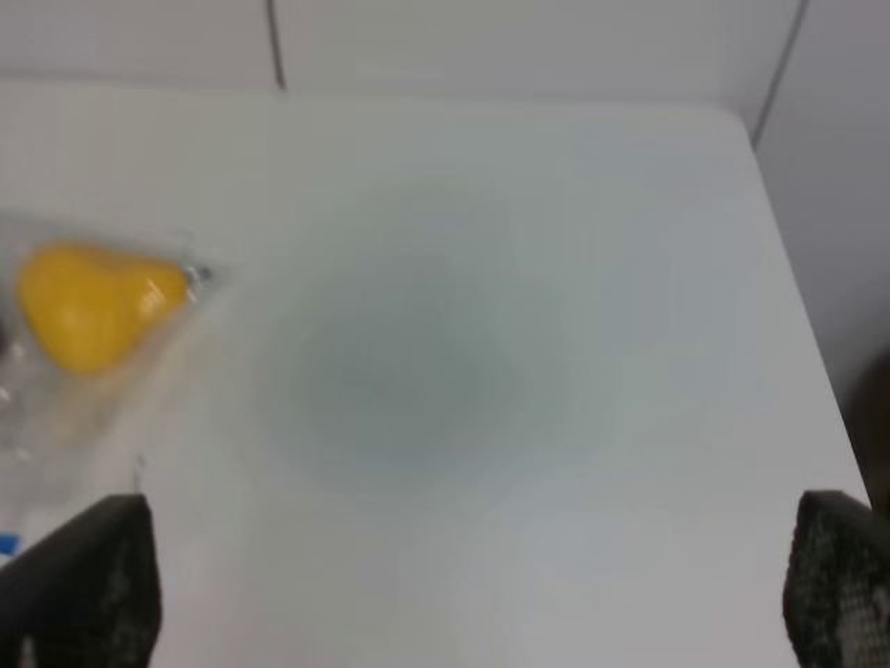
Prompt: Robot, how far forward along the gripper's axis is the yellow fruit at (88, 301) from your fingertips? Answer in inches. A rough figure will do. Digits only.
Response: 15

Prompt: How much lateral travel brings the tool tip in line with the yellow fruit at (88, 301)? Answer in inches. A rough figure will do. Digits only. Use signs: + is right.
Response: -8

